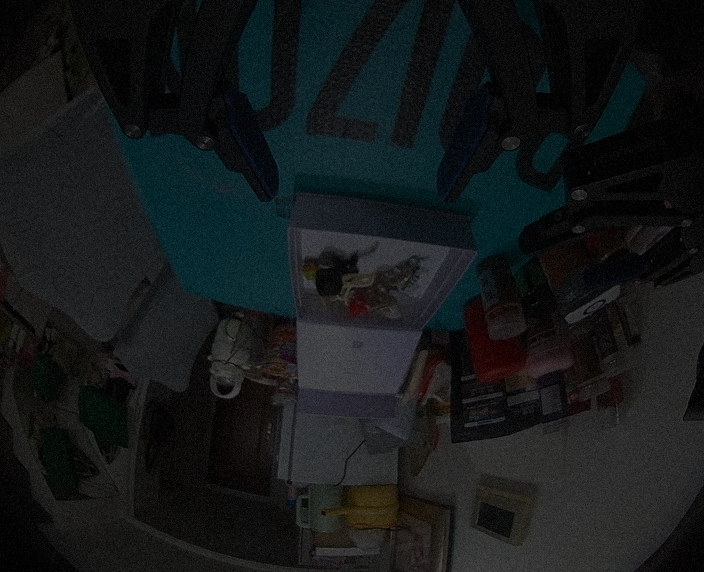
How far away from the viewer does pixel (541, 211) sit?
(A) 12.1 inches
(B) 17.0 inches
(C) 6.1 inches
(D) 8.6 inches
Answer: A
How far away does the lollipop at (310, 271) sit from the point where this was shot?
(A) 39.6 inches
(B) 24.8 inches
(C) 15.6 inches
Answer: C
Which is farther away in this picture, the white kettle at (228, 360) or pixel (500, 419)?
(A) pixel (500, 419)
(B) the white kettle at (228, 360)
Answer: B
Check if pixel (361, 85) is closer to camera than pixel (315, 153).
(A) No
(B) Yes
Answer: B
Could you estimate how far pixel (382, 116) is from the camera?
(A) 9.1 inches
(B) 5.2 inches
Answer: A
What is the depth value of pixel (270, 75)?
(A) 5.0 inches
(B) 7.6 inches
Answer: B
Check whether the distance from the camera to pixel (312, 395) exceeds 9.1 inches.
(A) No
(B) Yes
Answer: B
